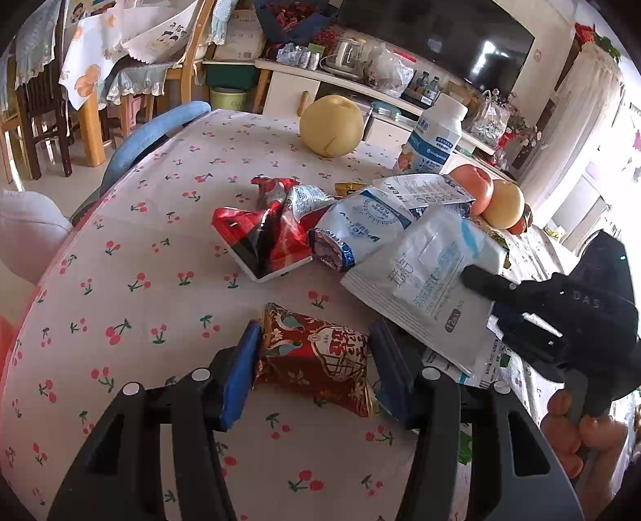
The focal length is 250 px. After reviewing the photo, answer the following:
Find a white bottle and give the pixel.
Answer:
(434,138)

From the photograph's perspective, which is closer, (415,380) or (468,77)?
(415,380)

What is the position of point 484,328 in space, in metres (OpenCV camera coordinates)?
(0.108, 0.045, 0.135)

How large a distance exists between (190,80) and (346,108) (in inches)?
44.45

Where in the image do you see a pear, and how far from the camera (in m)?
[503,204], 0.300 m

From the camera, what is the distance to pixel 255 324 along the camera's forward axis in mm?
109

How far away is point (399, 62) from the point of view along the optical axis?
893mm

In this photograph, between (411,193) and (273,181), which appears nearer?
(273,181)

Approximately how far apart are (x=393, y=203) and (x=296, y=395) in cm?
16.5

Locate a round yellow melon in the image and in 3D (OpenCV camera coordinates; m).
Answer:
(332,126), at (0.014, -0.153, 0.258)

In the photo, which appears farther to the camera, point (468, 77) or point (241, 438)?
point (468, 77)

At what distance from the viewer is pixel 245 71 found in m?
0.984

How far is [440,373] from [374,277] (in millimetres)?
80

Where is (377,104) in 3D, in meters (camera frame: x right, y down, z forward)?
(0.307, -0.828, 1.126)

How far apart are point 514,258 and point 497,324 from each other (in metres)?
0.229

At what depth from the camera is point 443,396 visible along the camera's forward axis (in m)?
0.061

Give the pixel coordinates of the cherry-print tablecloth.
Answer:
[136,281]

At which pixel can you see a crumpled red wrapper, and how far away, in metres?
[266, 236], 0.136 metres

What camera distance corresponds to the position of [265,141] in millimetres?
284

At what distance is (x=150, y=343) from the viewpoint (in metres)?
0.106

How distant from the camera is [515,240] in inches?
13.25

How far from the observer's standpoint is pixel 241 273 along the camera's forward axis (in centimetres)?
15.3

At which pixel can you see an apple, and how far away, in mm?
[475, 187], 276 mm
